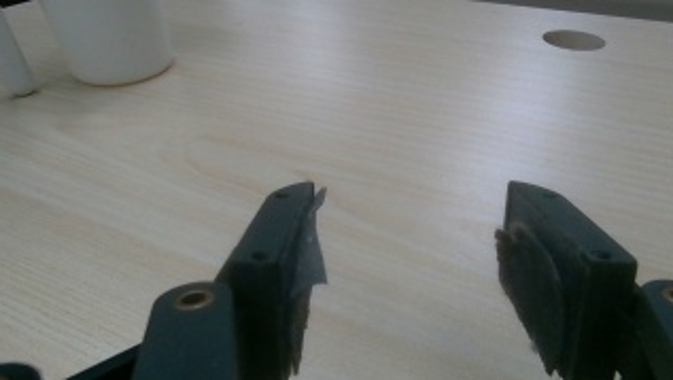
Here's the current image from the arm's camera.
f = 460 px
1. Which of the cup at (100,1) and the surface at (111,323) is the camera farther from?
That would be the cup at (100,1).
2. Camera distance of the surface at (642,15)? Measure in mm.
Its depth is about 1359 mm.
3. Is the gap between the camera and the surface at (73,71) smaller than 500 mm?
yes
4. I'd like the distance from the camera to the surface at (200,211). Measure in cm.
21.5 cm or so.
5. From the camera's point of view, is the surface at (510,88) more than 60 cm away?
no
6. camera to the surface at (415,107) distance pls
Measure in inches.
I'd estimate 11.2 in.
